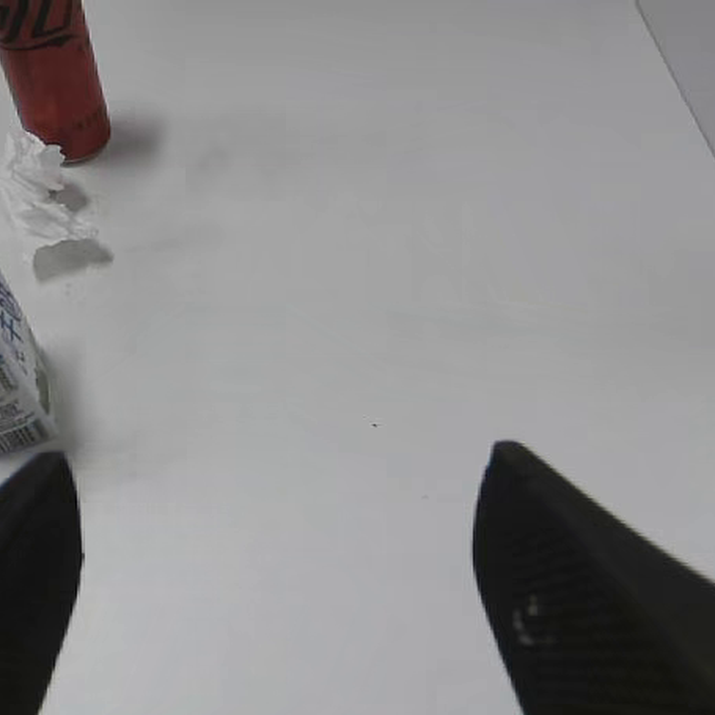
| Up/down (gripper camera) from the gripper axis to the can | up |
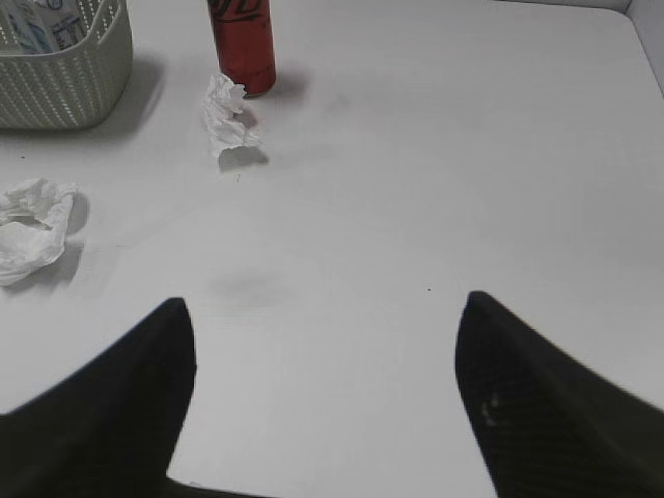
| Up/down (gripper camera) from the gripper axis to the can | up |
